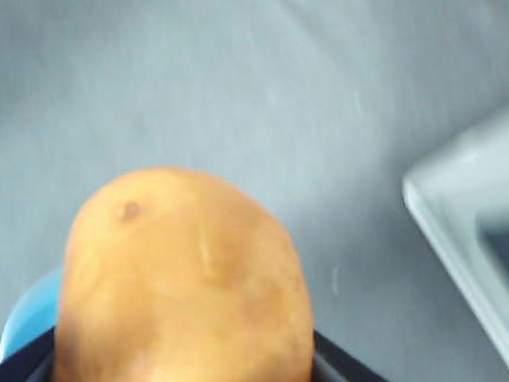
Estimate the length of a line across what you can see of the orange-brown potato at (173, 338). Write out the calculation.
Actual span: about 5.2 cm
Edges: (55, 338), (312, 338)
Span in pixels = 312 - 55 = 257 px
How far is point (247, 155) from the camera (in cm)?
39.5
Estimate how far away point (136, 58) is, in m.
0.386
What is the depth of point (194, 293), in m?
0.090
